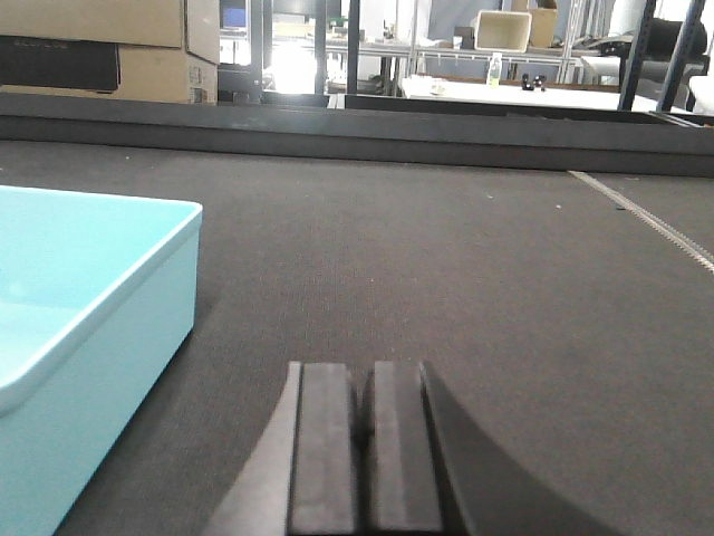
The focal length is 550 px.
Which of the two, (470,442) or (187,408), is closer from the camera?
(470,442)

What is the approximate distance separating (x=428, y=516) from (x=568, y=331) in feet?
1.445

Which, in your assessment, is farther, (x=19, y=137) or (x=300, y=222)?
(x=19, y=137)

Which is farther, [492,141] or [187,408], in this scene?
[492,141]

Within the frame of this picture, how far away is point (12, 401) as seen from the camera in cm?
22.4

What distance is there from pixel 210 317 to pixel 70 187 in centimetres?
42.1

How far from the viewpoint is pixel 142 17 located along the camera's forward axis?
3.060 ft

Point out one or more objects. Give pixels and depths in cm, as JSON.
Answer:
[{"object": "bin", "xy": [78, 334], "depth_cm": 26.4}]

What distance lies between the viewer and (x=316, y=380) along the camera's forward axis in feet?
0.340

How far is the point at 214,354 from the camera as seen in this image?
1.375 feet

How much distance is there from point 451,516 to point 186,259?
0.364 meters

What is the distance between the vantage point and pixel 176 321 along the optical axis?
404 mm

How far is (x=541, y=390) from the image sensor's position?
1.315ft

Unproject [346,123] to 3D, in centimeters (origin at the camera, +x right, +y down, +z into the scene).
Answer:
(-2.0, -22.4, 98.1)

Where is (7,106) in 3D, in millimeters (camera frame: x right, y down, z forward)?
(-595, -244, 947)

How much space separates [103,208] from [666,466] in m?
0.426

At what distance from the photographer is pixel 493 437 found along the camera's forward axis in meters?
0.354

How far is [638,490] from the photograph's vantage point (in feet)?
1.043
